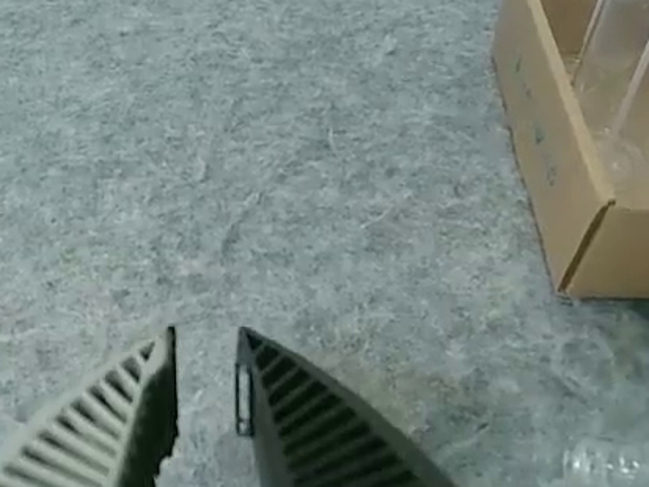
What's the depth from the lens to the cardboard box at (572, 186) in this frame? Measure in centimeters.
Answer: 27.4 centimeters
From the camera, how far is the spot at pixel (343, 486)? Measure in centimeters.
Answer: 9.6 centimeters
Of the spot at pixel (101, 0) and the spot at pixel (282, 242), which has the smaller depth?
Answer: the spot at pixel (282, 242)
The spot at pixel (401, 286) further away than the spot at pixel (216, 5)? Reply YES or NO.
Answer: NO
